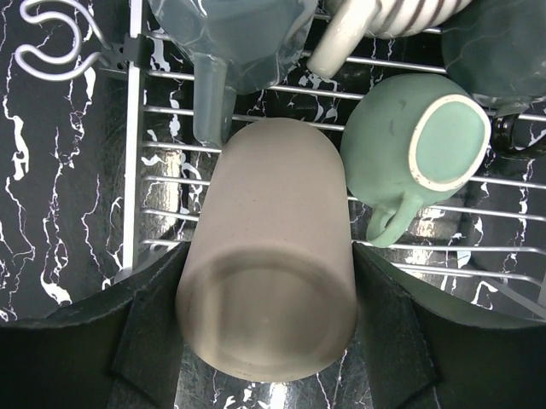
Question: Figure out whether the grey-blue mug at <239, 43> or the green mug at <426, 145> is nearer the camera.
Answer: The grey-blue mug

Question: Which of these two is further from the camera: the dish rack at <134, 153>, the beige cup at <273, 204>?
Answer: The dish rack

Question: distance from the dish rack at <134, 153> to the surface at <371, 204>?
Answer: 15.4 centimeters

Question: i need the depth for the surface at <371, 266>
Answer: 11.7 centimeters

